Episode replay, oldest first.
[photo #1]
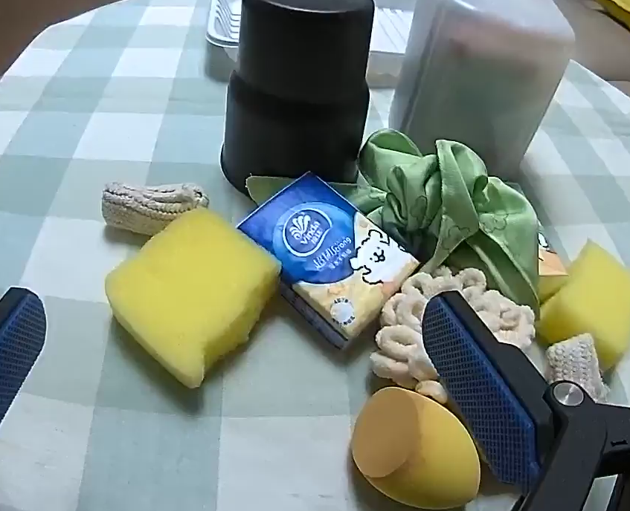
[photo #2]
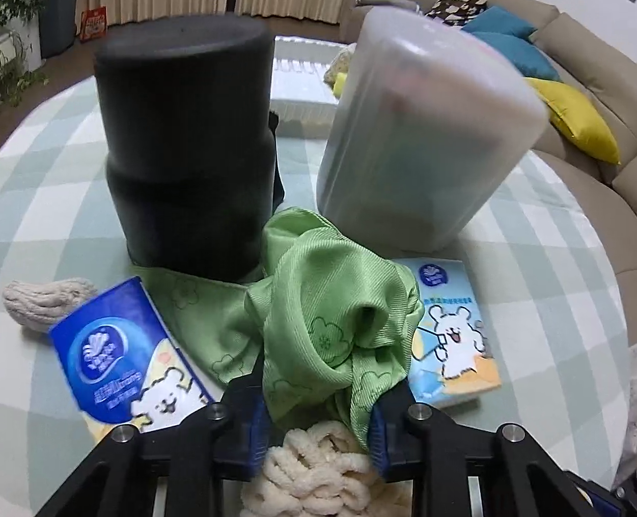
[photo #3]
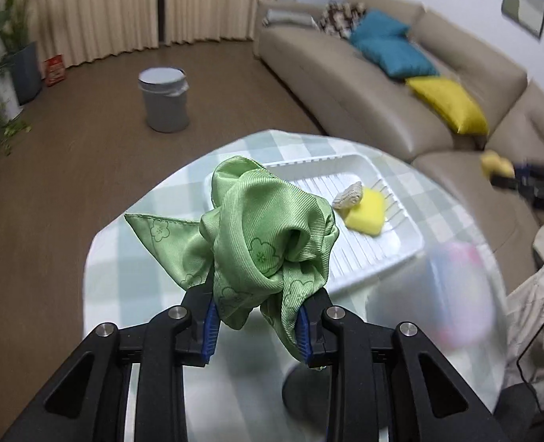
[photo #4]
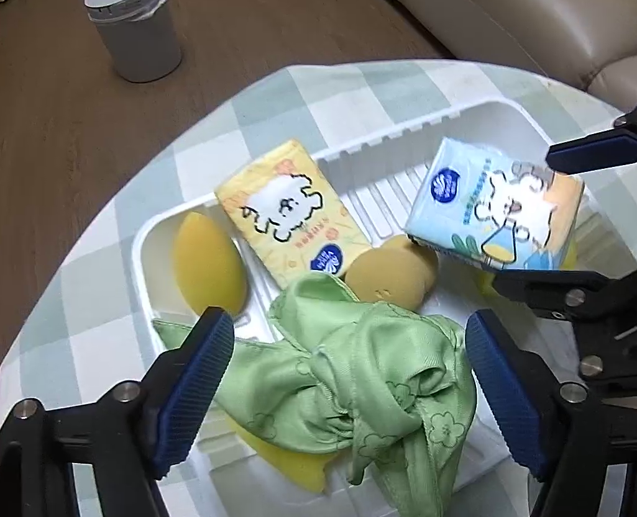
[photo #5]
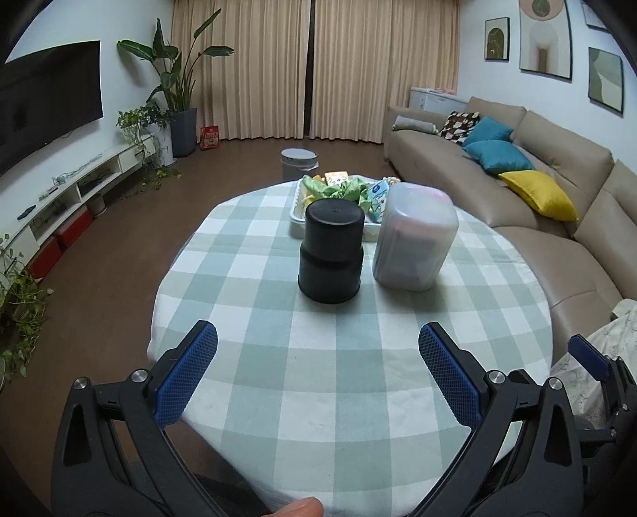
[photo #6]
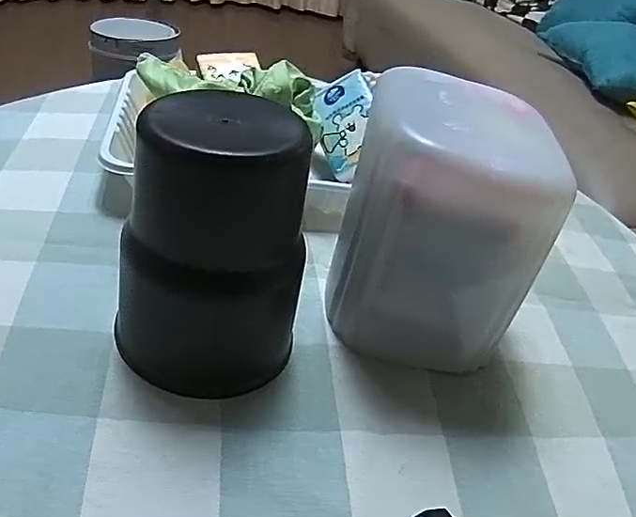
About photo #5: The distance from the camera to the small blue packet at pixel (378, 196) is 45.8 centimeters.
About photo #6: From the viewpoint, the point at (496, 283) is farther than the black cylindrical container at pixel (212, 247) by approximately 4.3 centimeters.
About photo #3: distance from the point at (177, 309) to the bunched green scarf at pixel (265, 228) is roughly 4.2 centimeters
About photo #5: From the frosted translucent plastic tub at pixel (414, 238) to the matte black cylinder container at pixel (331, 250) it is 9.9 centimeters.
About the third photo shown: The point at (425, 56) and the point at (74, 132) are 210.3 centimeters apart.
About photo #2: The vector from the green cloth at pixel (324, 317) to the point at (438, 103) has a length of 9.0 centimeters.
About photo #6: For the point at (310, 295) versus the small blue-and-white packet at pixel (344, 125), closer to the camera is the point at (310, 295).
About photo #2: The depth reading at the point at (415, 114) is 11.0 centimeters.
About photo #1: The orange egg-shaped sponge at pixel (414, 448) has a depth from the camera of 14.5 centimeters.
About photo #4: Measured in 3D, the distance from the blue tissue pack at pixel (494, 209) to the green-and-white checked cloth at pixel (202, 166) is 19.4 centimeters.
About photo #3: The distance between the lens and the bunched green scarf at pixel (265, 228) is 8.3 centimeters.
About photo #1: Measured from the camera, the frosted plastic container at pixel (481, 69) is 22.7 centimeters away.
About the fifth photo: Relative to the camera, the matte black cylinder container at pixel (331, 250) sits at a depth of 27.4 centimeters.
